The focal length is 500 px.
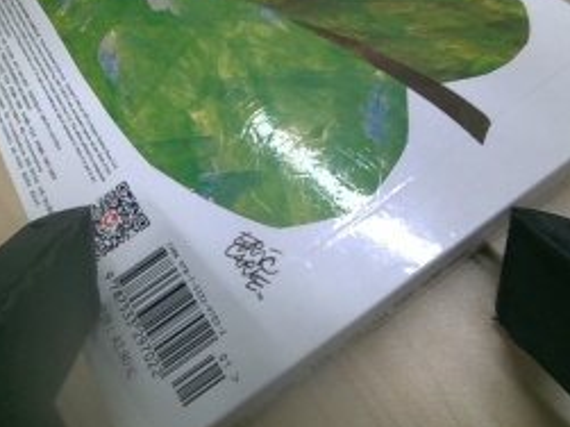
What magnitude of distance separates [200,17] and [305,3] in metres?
0.028

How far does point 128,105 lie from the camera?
0.386 ft

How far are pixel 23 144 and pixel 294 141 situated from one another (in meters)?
0.082

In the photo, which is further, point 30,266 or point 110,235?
point 110,235

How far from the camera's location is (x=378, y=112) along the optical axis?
102mm

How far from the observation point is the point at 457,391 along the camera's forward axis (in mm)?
100

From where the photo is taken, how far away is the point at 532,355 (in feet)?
0.268

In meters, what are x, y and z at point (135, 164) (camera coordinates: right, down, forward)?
(-0.033, -0.011, 0.106)

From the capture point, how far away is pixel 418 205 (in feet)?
0.295

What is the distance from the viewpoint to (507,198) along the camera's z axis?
8.8cm

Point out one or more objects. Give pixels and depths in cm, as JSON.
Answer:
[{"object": "desk", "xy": [409, 382], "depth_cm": 10.2}, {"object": "book", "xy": [273, 123], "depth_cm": 10.2}]

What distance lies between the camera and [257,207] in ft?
0.312

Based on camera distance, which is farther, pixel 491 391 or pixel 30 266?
pixel 491 391

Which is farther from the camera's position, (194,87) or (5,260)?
(194,87)

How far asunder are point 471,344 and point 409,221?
1.28 inches

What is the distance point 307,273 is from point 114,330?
0.038 metres

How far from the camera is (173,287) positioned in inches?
3.62

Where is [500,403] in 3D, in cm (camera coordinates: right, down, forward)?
(4.1, 3.6, 9.8)
